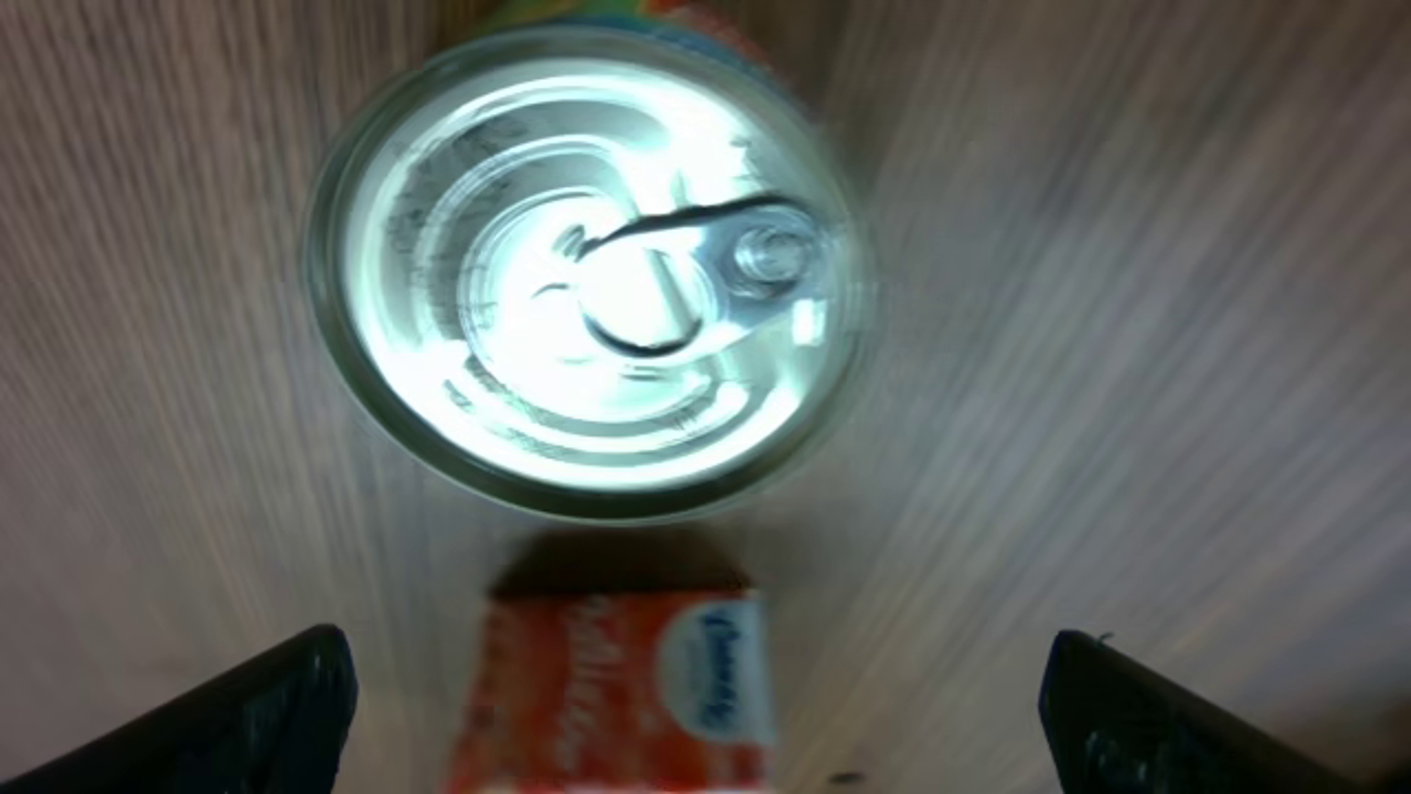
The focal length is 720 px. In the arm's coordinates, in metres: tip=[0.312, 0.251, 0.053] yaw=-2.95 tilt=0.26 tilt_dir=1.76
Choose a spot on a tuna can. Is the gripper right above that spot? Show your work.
Tuna can: pixel (589, 256)
Where the gripper would land: (699, 482)
Gap right in the picture ≈ -0.015 m
Gap up in the picture ≈ 0.041 m
Picture right, in the arm's axes = (cos(yaw), sin(yaw)) = (cos(-2.95), sin(-2.95)) = (-0.982, -0.190)
Picture up, in the arm's axes = (-sin(yaw), cos(yaw)) = (0.190, -0.982)
Move = gap right × picture right + gap up × picture up = -0.015 × (-0.982, -0.190) + 0.041 × (0.190, -0.982) = (0.023, -0.037) m
Target = tip + move = (0.312, 0.251) + (0.023, -0.037) = (0.335, 0.214) m
Distance to move = √(0.023² + (-0.037)²) = 0.044 m
Lined up (within 0.02 m)? 0.044 ≥ 0.02, so no
